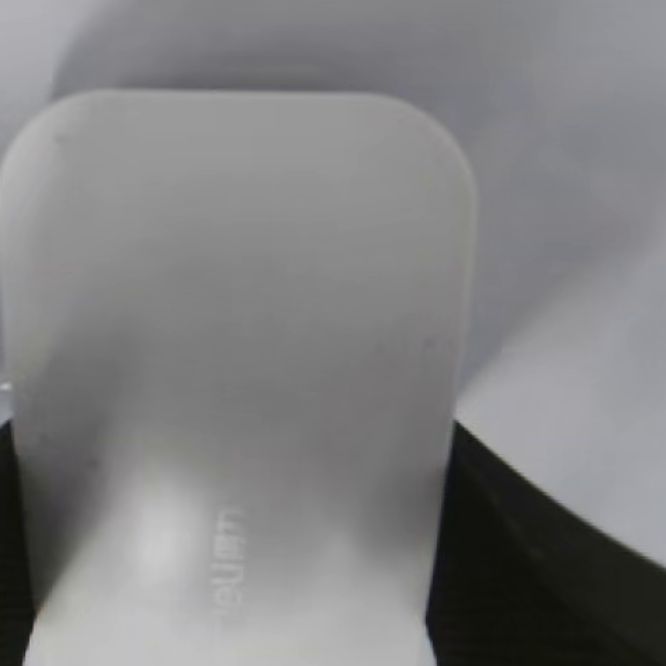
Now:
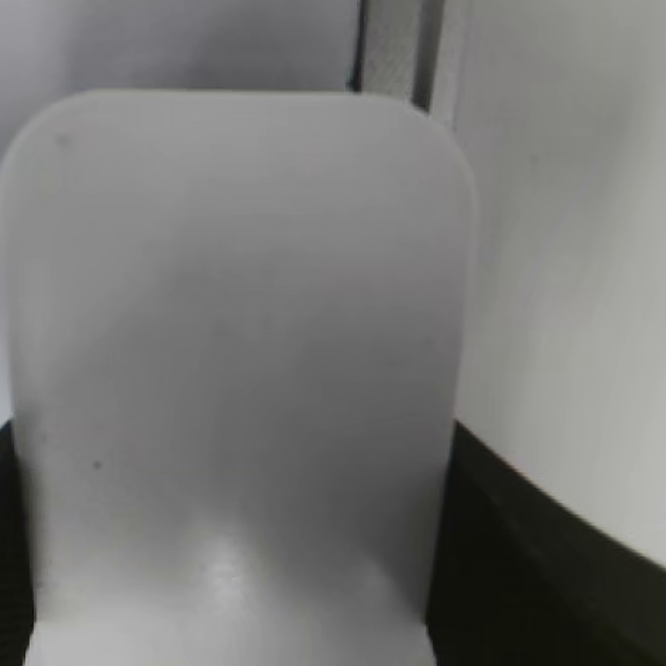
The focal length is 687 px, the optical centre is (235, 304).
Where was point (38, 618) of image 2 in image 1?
moved
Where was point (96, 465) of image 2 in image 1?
moved
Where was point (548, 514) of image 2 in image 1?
on the gripper
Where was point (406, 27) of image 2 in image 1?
out of view
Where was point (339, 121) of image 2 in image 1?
moved
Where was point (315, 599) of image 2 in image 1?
out of view
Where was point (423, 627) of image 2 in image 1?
moved
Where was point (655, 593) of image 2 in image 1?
on the gripper
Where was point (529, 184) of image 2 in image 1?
out of view
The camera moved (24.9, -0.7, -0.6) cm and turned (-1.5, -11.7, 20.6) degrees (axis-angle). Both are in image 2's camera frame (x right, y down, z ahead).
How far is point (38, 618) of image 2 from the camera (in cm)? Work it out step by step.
In image 1: it moved, so can't triangulate
Depth by eye ~ 10.1 cm
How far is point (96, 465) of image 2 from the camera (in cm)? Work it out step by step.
In image 1: it moved, so can't triangulate
Depth by eye ~ 9.3 cm
